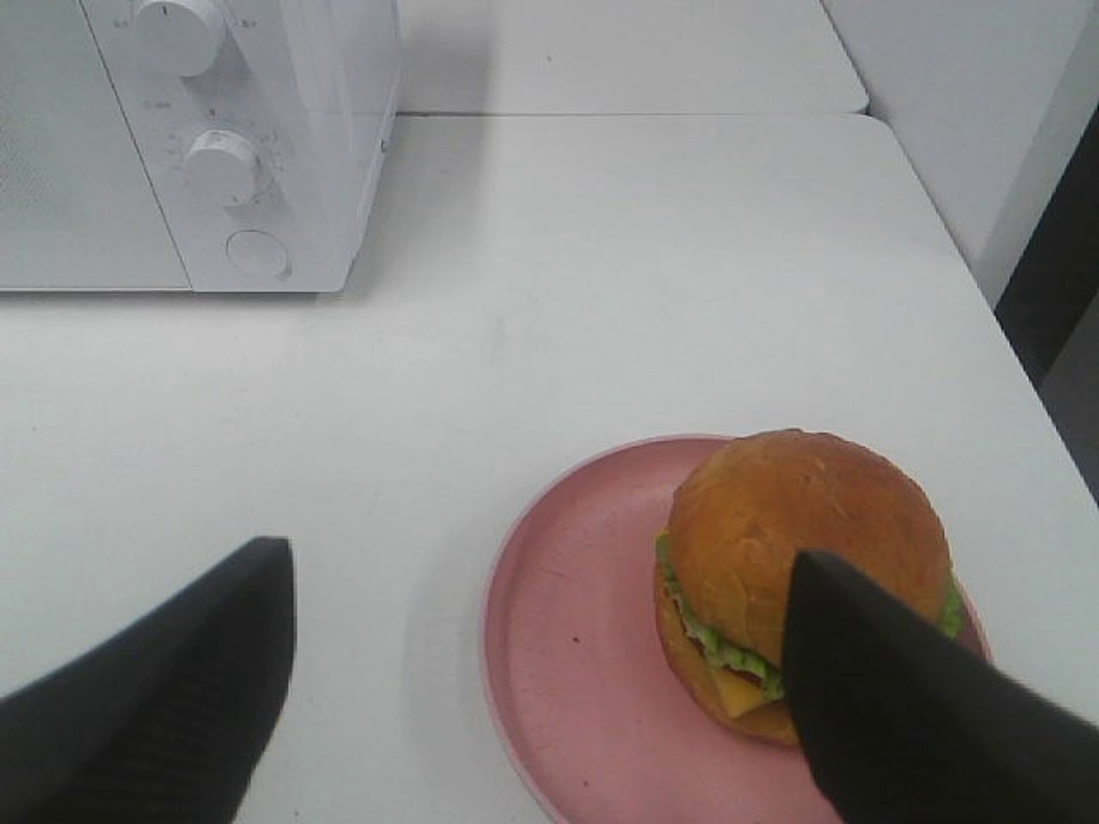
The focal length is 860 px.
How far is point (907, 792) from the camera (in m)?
0.09
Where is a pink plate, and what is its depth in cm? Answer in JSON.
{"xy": [567, 661], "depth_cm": 36.9}
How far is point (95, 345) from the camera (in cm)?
51.0
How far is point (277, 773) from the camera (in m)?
0.34
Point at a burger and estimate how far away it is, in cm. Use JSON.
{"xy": [794, 517], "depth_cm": 30.1}
